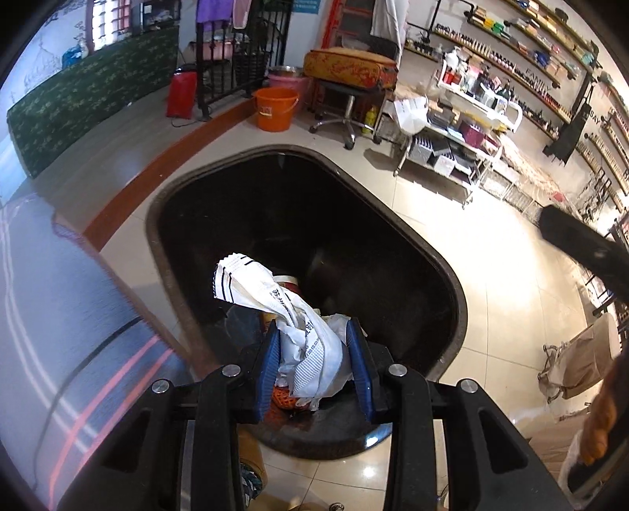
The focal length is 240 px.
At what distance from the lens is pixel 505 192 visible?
1.46 meters

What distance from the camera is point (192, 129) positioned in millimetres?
1105

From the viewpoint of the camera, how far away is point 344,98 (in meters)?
1.50

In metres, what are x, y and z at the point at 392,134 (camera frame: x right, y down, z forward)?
(0.561, -0.971, 1.550)

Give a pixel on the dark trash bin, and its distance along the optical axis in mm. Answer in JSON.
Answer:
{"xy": [452, 283], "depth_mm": 189}

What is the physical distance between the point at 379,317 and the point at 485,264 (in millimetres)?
1137

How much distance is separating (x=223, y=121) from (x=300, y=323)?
1.63m

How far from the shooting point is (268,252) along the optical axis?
40.5 cm

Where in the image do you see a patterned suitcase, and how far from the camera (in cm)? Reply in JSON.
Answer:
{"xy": [349, 68], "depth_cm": 100.5}

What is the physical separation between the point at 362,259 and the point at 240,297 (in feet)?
0.66

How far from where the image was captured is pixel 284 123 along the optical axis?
55.35 inches

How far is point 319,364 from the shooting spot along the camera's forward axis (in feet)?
0.34

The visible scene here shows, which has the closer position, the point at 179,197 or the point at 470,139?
the point at 179,197

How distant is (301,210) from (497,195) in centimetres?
199.8

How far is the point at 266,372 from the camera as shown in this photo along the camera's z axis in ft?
0.26

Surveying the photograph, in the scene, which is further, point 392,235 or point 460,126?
point 460,126

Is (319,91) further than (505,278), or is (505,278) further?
(319,91)

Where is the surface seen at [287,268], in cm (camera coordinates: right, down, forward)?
(-5.2, 0.6, 43.8)

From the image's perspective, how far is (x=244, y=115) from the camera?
146.9 centimetres
